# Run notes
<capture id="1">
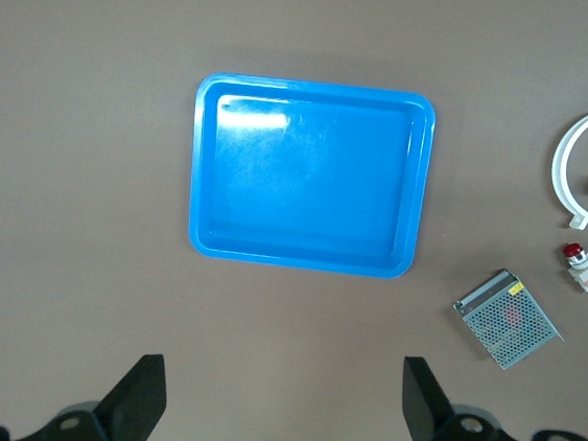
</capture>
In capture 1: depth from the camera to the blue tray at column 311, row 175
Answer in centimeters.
About 60.6 cm
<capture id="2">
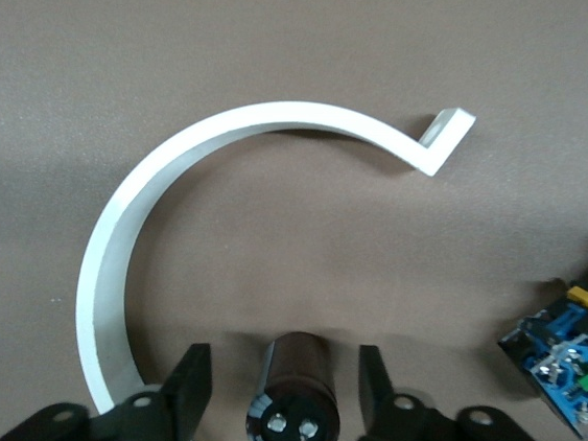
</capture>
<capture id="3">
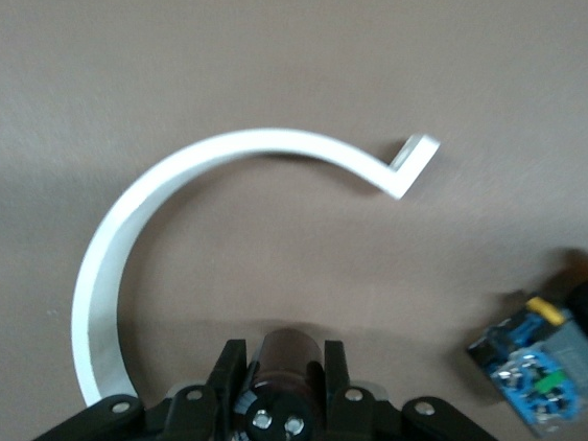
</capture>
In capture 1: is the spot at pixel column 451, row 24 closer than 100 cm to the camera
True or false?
True
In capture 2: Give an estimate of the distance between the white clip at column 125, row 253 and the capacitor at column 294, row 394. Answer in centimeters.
About 8.5 cm
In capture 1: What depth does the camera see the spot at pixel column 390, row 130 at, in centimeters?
About 58.5 cm
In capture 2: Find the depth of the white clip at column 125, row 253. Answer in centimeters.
About 15.9 cm
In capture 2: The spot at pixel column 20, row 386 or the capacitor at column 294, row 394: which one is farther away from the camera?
The spot at pixel column 20, row 386
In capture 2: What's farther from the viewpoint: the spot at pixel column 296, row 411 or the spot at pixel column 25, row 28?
The spot at pixel column 25, row 28
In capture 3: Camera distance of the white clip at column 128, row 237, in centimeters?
About 16.6 cm
